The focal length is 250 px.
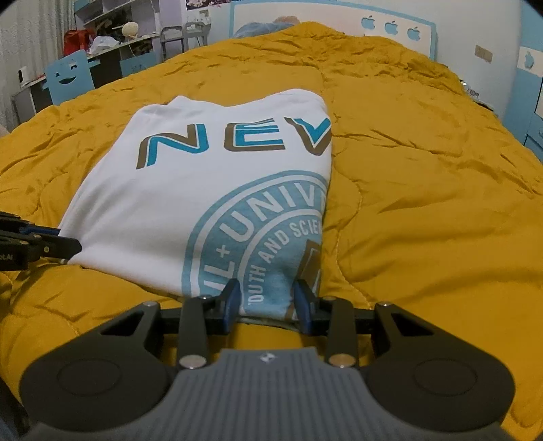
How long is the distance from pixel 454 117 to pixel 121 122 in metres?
0.691

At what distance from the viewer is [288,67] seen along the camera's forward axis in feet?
2.487

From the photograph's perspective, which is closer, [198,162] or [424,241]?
[424,241]

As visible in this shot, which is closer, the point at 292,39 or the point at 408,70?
the point at 408,70

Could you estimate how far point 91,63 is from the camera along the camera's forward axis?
1407 mm

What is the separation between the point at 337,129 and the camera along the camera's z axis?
1.061 ft

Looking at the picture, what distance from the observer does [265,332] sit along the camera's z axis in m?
0.128

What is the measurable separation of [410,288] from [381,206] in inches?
3.30

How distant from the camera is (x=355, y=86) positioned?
515mm

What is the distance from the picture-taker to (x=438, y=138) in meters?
0.329

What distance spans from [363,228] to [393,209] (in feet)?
0.141

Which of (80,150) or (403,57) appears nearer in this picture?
(80,150)

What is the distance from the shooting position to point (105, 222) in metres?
0.163

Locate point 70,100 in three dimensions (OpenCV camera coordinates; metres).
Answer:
(-0.636, -0.415, 0.550)

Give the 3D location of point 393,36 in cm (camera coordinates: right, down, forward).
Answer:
(83.3, -128.0, 115.9)

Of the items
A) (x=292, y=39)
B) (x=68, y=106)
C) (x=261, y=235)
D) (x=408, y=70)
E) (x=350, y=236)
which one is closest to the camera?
(x=261, y=235)

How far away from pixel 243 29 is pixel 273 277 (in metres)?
1.597

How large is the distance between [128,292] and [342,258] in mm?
141

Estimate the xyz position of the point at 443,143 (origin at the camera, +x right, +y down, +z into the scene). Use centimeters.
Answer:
(28.0, -13.6, 31.4)

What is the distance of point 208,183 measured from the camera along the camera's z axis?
0.625 feet

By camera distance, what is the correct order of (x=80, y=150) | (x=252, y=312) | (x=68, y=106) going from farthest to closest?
(x=68, y=106) > (x=80, y=150) > (x=252, y=312)

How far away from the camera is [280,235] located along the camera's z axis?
15.2cm

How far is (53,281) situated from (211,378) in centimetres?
16.8
